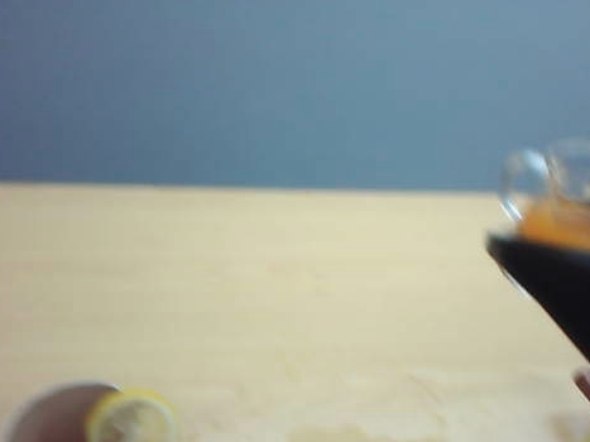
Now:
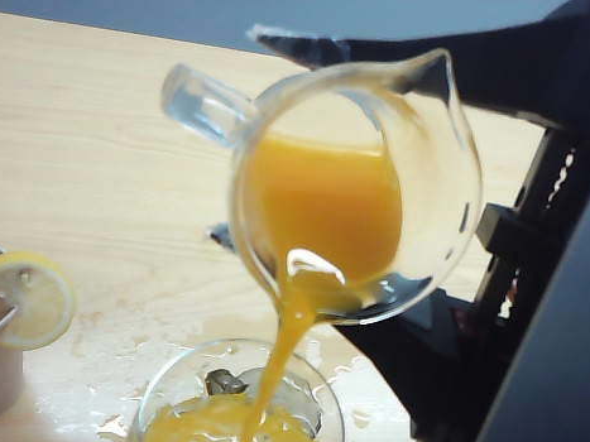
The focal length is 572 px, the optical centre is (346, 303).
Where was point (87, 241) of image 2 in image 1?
[186, 371]
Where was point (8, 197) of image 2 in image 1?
[121, 338]
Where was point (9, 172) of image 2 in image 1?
[122, 317]
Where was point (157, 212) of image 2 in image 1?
[244, 339]
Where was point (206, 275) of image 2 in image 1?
[288, 393]
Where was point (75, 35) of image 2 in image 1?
[174, 196]
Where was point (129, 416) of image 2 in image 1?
out of view
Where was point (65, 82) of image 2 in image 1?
[166, 236]
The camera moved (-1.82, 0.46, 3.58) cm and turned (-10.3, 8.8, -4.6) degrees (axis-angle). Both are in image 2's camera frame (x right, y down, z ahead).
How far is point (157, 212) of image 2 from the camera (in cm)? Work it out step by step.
Match in image 1: (244, 339)
Lens distortion: small
With the camera's turn undone = (244, 339) rotated by (10.3, -8.8, 4.6) degrees = (150, 223)
Parallax in y = 223 - 212 = 11 px
Pixels from centre = 223 - 303 = -80 px
Depth = (focal length * move down - pixels from centre * move ahead) / parallax = (572 * 0.46 - (-80) * 3.58) / 11 = (263.12 - (-286.4)) / 11 = 549.52 / 11 = 50.0 cm
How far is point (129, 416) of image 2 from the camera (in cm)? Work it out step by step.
Match in image 1: out of view, so can't triangulate
Depth: about 37.9 cm
